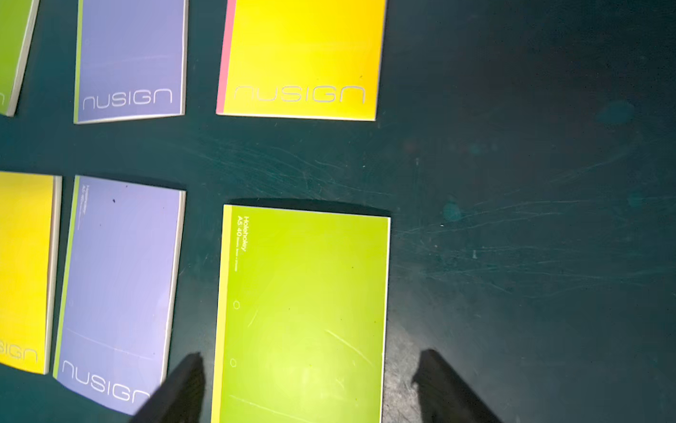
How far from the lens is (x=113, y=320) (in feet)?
1.045

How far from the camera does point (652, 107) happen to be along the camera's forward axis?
22.6 cm

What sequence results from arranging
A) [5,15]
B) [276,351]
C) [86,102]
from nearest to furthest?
1. [276,351]
2. [86,102]
3. [5,15]

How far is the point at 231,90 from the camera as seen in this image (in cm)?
28.9

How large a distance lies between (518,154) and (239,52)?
0.802 ft

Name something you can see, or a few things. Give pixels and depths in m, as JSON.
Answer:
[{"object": "yellow notebook", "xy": [308, 13], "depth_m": 0.273}, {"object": "green notebook", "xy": [303, 347], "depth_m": 0.274}]

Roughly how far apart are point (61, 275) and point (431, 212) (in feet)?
1.331

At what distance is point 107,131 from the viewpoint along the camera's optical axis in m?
0.327

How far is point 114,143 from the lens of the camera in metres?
0.324

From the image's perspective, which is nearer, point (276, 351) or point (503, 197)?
point (503, 197)

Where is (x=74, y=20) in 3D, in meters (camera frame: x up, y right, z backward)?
(0.210, -0.311, -0.341)

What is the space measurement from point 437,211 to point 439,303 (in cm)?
6.4

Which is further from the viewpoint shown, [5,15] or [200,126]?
[5,15]

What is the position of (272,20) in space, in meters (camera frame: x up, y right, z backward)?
(0.161, -0.059, -0.280)

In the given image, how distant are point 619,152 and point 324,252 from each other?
0.687 feet

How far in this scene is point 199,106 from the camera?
30.0cm

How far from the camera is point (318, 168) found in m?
0.273

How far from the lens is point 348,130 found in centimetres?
26.7
